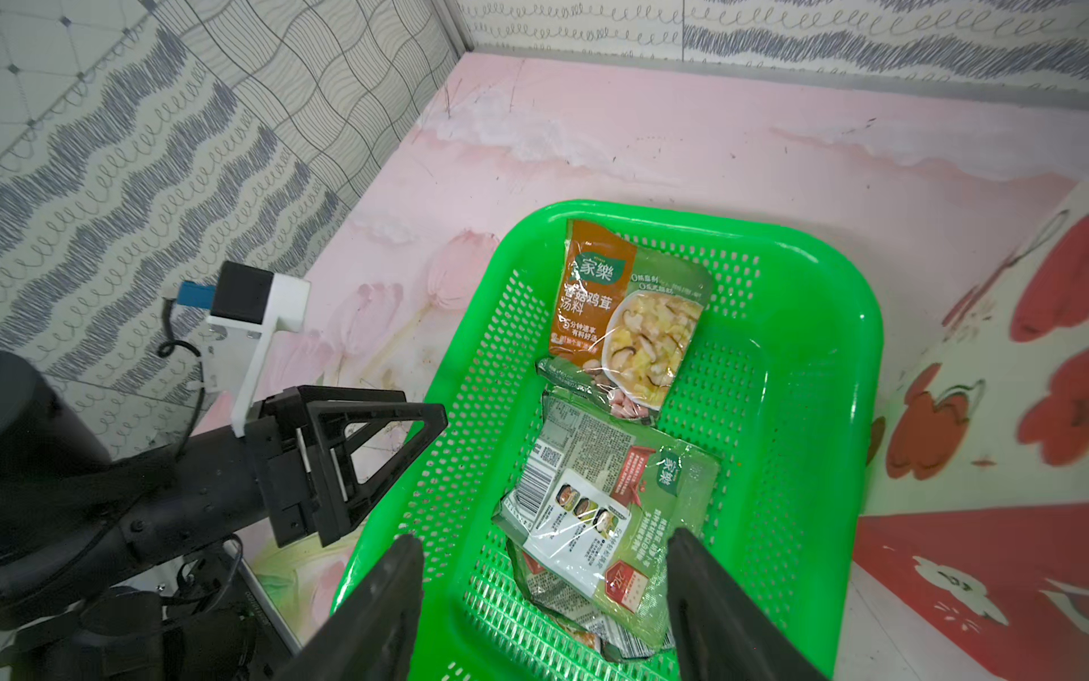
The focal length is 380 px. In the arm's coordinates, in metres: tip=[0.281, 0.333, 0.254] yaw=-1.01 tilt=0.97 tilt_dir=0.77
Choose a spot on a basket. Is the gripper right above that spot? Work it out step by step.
Basket: pixel (769, 400)
Going straight down, the gripper lands at: (625, 548)
Error right in the image ~ 0.119 m
Error up in the image ~ 0.097 m
Image right, in the arm's axes = (cos(yaw), sin(yaw)) = (cos(-1.01), sin(-1.01)) = (0.532, -0.847)
Image up, in the arm's axes = (-sin(yaw), cos(yaw)) = (0.847, 0.532)
Move = error right * image right + error up * image up = 0.119 * (0.532, -0.847) + 0.097 * (0.847, 0.532) = (0.145, -0.049) m
Goal = tip + move = (0.281, 0.333) + (0.145, -0.049) = (0.426, 0.284) m
Length of the move = sqrt(0.145**2 + (-0.049)**2) = 0.153 m
Lined up (within 0.02 m)? 0.153 >= 0.02, so no
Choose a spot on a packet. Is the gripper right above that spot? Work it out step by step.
Packet: pixel (633, 299)
Going straight down, the gripper lands at: (625, 548)
Error right in the image ~ 0.026 m
Error up in the image ~ 0.180 m
Image right, in the arm's axes = (cos(yaw), sin(yaw)) = (cos(-1.01), sin(-1.01)) = (0.532, -0.847)
Image up, in the arm's axes = (-sin(yaw), cos(yaw)) = (0.847, 0.532)
Move = error right * image right + error up * image up = 0.026 * (0.532, -0.847) + 0.180 * (0.847, 0.532) = (0.166, 0.074) m
Goal = tip + move = (0.281, 0.333) + (0.166, 0.074) = (0.447, 0.407) m
Length of the move = sqrt(0.166**2 + 0.074**2) = 0.182 m
Lined up (within 0.02 m)? 0.182 >= 0.02, so no
